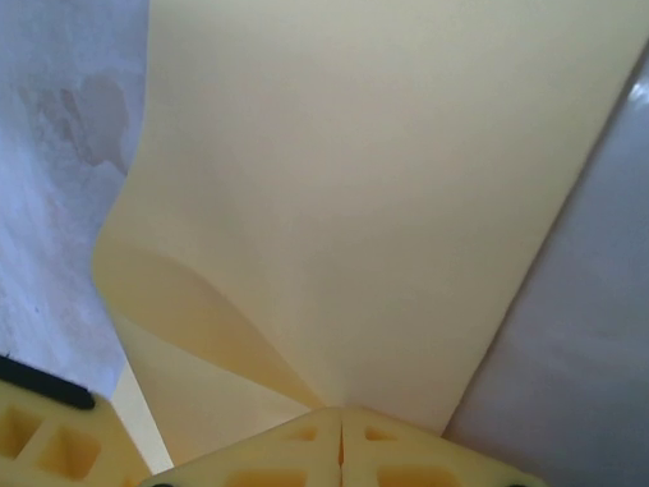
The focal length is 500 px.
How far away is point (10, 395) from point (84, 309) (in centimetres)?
8.2

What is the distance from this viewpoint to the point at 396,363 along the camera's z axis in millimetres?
83

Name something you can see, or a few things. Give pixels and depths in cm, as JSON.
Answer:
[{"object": "paper", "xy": [378, 147], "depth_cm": 7.5}]

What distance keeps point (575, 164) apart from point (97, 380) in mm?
187

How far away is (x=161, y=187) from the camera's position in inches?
4.77

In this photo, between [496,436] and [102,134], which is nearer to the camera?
[496,436]

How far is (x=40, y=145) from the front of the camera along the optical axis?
0.17m

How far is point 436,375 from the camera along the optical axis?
7.8cm

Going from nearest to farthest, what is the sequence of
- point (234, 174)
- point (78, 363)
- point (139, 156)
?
point (234, 174)
point (139, 156)
point (78, 363)

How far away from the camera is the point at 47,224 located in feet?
0.60

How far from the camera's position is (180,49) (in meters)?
0.10

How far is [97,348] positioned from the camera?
18.2 cm

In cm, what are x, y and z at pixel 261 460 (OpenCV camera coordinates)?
(-0.9, 3.1, 7.1)

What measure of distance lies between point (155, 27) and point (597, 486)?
0.374ft

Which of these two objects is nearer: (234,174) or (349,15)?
(349,15)

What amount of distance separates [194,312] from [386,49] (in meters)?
0.08

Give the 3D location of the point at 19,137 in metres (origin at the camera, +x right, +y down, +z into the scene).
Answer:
(-0.109, -0.038, 0.182)

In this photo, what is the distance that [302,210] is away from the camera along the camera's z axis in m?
0.09
